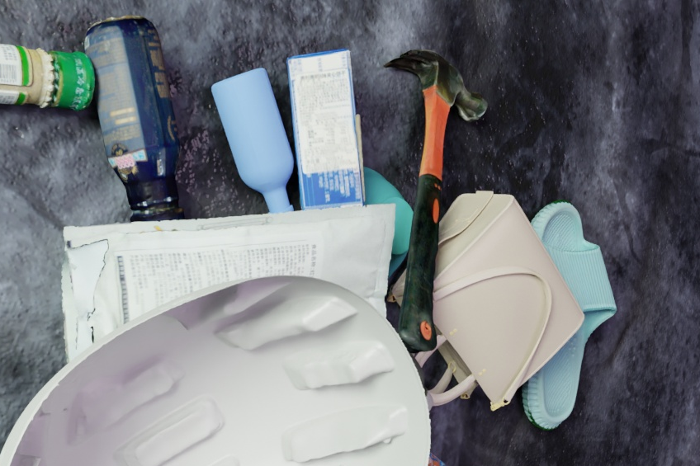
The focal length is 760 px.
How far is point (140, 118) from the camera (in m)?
0.538
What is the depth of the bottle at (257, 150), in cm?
63.8
